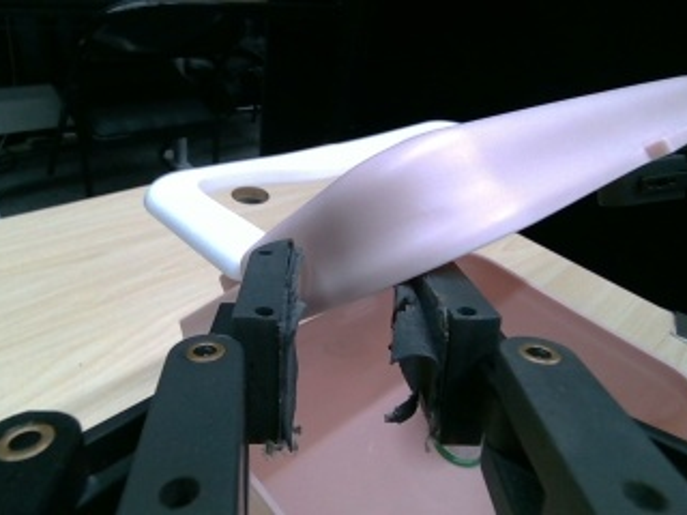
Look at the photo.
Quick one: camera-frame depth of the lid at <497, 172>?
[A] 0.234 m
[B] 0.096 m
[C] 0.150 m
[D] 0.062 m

B

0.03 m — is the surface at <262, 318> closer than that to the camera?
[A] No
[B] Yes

A

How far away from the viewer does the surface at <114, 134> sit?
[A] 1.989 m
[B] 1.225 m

B

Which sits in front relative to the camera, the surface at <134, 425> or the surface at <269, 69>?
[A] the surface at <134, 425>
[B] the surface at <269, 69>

A

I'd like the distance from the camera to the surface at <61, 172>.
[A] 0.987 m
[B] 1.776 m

B

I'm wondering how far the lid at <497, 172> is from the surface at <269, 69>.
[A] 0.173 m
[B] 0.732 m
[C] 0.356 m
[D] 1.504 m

D

